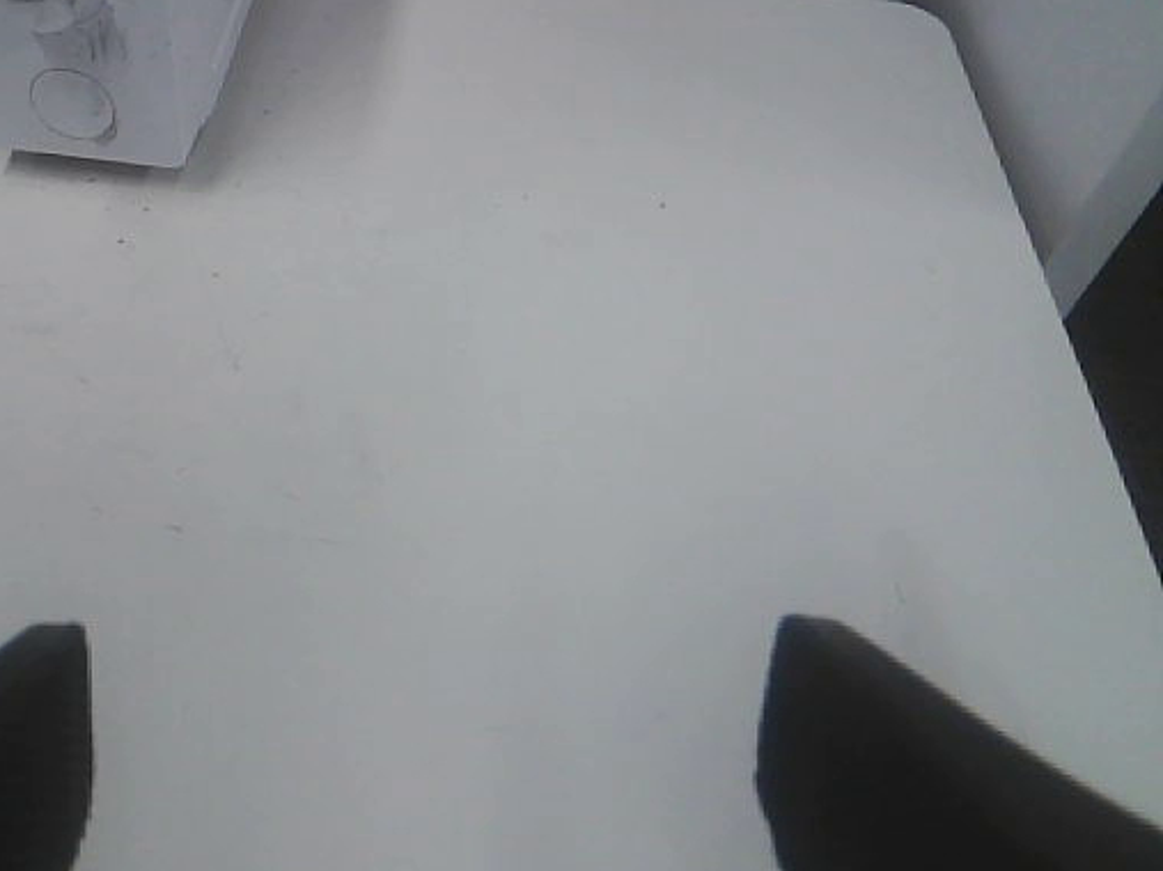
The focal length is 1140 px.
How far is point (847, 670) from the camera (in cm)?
10.3
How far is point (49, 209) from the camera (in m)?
0.51
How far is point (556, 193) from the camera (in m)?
0.54
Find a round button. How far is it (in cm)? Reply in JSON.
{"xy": [69, 99], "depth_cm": 49.0}
